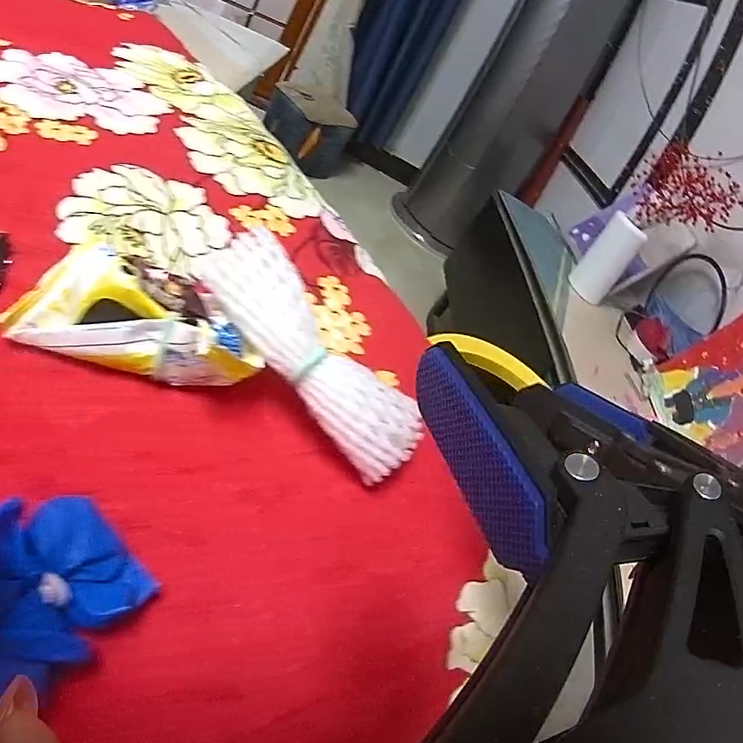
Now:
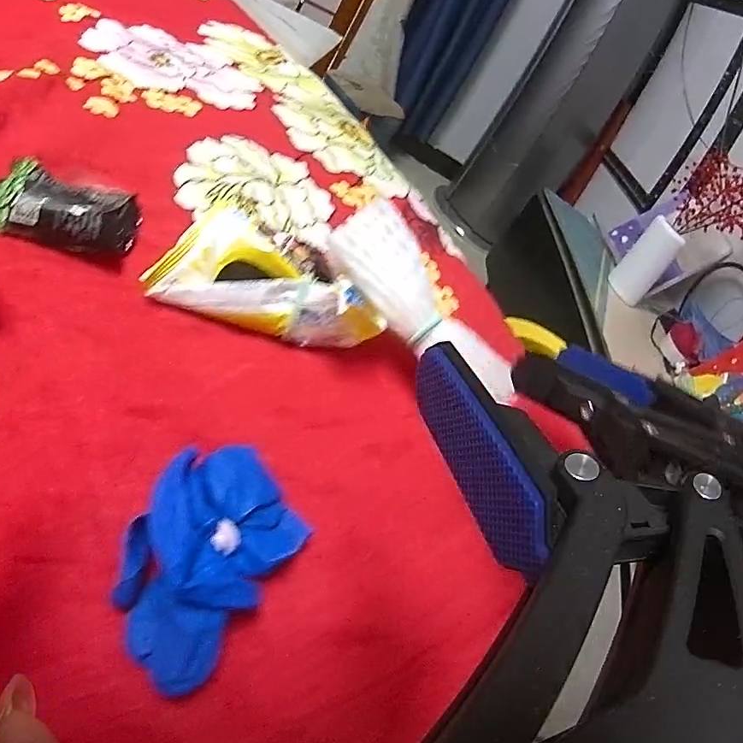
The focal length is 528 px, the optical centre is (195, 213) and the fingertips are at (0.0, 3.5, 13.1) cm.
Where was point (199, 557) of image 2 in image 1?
[17, 610]
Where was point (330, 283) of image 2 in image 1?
[198, 321]
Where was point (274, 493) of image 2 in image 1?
[114, 546]
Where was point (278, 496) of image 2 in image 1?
[119, 548]
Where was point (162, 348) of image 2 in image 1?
[19, 391]
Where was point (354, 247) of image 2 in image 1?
[227, 281]
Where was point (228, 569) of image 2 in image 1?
[51, 621]
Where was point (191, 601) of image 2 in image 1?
[4, 652]
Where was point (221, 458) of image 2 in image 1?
[52, 509]
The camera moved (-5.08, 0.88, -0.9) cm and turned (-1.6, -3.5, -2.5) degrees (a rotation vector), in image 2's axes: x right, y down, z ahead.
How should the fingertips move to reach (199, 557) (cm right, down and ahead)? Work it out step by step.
In image 1: (17, 610)
Lens distortion: too large to triangulate
Estimated depth ≈ 12.8 cm
Right of the camera ≈ 0.1 cm
Down from the camera ≈ 9.9 cm
From the fingertips = (right, down, depth) - fingertips = (0.1, 9.9, 12.8) - (0.0, 3.5, 13.1) = (0.1, 6.4, -0.3) cm
Between the fingers? no
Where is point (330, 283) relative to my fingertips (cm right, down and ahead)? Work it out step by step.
In image 1: (198, 321)
Lens distortion: small
With the camera's turn undone = (198, 321) rotated by (1.6, 3.5, 2.5) degrees = (226, 307)
Disparity in x = 226 - 330 = -104 px
Pixels from centre = 226 - 195 = 31 px
Depth = (focal length * move right - pixels from centre * move ahead) / disparity = (528 * (-5.08) - 31 * (-0.9)) / (-104) = (-2682.24 - (-27.9)) / (-104) = -2654.34 / (-104) = 25.5 cm
Right of the camera ≈ 6.7 cm
Down from the camera ≈ 3.5 cm
From the fingertips = (right, down, depth) - fingertips = (6.7, 3.5, 25.5) - (0.0, 3.5, 13.1) = (6.7, 0.0, 12.4) cm
Between the fingers? no
